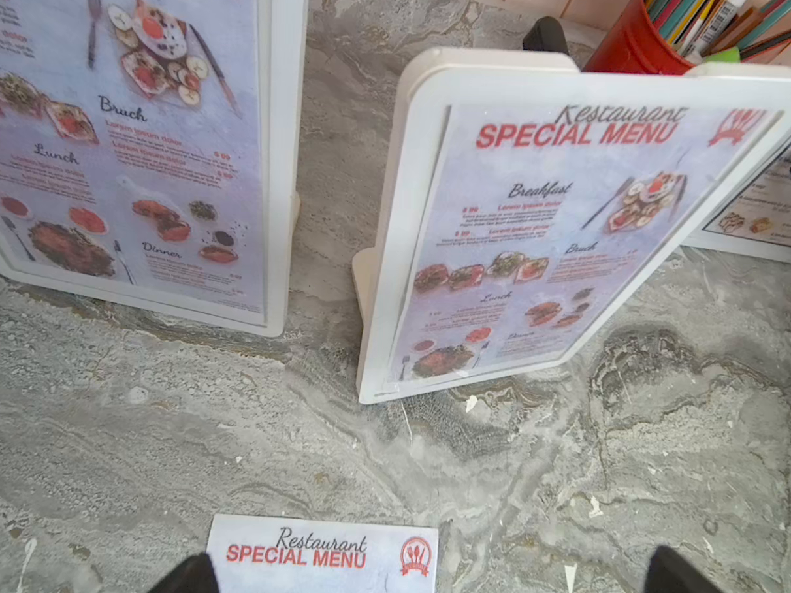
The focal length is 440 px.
In the approach direction, what's the distance between the fingertips and the red pencil cup at (633,51)? Answer: around 0.311 m
teleop check: sideways distance from claw to the red pencil cup at (633,51)? Answer: right by 0.152 m
